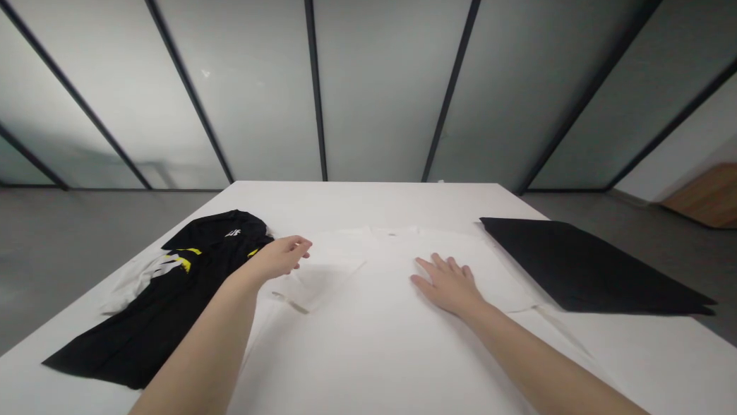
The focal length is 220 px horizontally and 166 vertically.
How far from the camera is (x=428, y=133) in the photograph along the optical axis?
2008mm

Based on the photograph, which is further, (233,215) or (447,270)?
(233,215)

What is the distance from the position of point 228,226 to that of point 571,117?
2.794m

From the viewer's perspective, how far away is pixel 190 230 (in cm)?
61.1

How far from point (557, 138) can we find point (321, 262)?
2.704m

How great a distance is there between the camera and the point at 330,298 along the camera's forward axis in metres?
0.448

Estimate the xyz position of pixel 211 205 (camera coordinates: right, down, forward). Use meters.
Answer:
(-0.599, -0.010, 0.771)

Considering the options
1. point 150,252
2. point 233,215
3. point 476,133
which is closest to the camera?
point 150,252

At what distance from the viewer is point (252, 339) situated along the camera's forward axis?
1.169 ft

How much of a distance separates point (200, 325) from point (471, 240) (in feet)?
2.130

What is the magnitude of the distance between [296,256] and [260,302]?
0.527 ft

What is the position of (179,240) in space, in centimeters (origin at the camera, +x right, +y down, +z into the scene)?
(-53.5, 12.4, 55.9)

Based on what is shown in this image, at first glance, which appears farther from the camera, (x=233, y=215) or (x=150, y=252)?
(x=233, y=215)

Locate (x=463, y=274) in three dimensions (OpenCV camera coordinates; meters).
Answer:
(0.206, 0.197, 0.515)

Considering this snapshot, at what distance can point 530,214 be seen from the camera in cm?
82.2

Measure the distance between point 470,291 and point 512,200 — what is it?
2.051ft

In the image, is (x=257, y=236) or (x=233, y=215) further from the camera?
(x=233, y=215)

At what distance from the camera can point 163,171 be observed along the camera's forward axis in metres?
2.278

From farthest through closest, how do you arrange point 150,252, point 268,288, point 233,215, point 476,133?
point 476,133, point 233,215, point 150,252, point 268,288

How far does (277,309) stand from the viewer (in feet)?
1.351

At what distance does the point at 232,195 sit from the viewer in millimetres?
843

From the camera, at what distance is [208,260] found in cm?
50.4

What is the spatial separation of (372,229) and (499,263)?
337 millimetres
